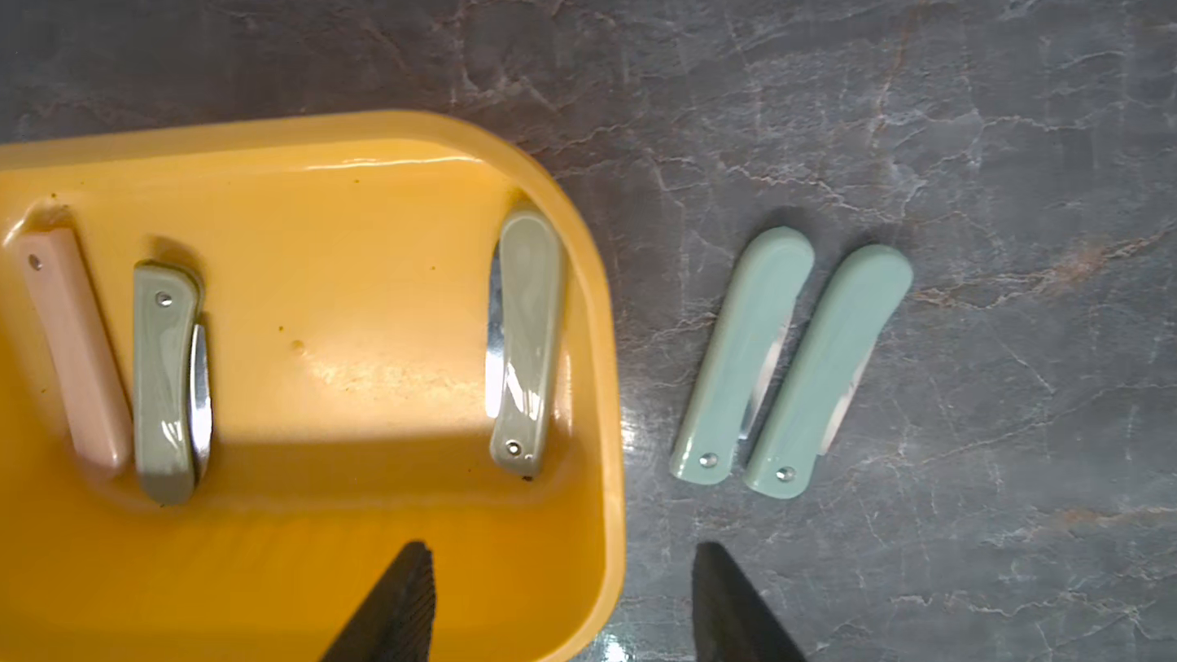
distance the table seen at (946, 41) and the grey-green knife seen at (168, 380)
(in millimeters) approximately 295 mm
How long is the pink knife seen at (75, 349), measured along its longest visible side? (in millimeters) approximately 95 mm
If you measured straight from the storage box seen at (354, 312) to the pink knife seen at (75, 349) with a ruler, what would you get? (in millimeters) approximately 110 mm
